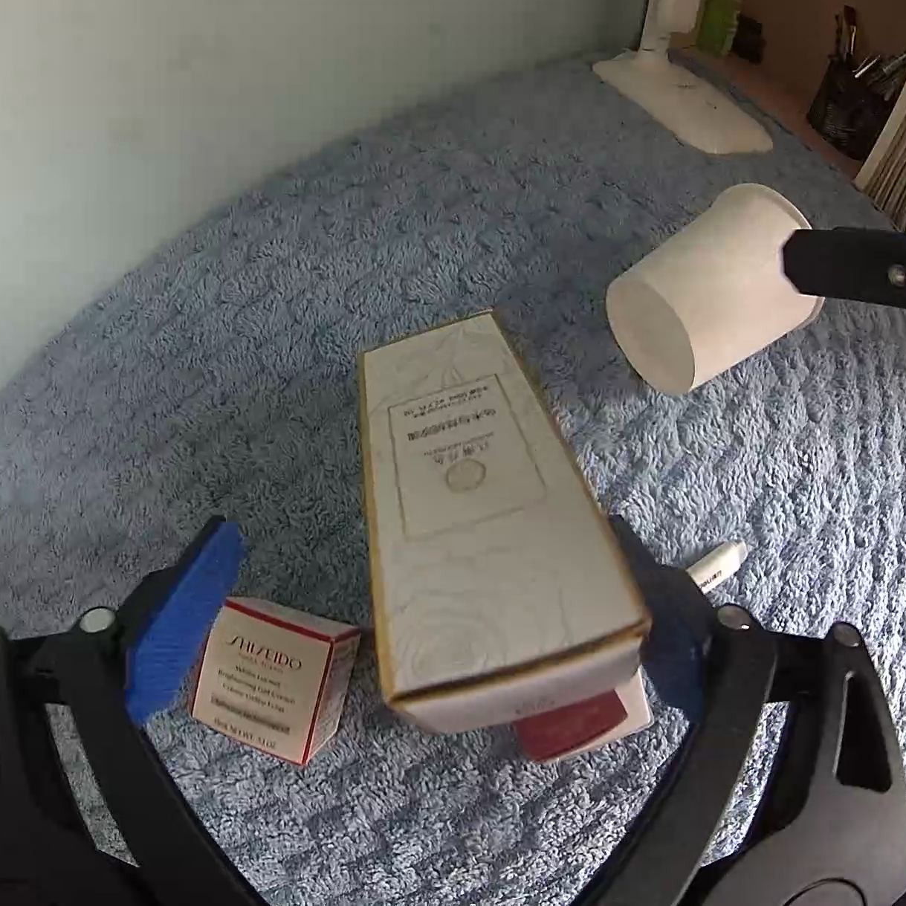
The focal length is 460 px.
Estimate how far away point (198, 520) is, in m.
0.17
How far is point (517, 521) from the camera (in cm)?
8.8
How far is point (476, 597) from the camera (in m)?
0.08
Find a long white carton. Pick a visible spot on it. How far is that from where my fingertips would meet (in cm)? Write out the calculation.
Where the fingertips would meet: pixel (418, 525), depth ≈ 13.1 cm
Long white carton: pixel (476, 528), depth ≈ 8.9 cm
Ahead = object depth - fingertip depth = 8.9 - 13.1 = -4.2 cm
Right of the fingertips ≈ 1.2 cm
Down from the fingertips ≈ -1.0 cm
Total distance = √(ahead² + right² + down²) = √((-4.2)² + 1.2² + (-1.0)²) = 4.5 cm
